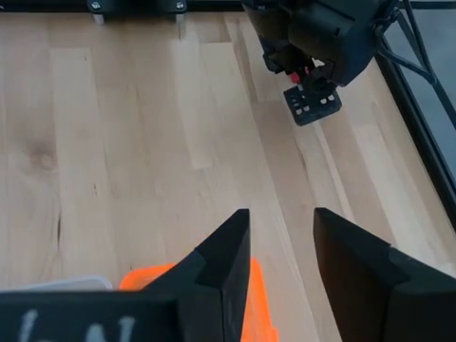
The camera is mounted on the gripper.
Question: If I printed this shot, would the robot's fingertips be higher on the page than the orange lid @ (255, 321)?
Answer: yes

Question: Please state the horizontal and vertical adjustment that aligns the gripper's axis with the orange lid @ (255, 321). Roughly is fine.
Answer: 0.01 m left, 0.20 m down

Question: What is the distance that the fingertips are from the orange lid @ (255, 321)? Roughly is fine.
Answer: 0.24 m

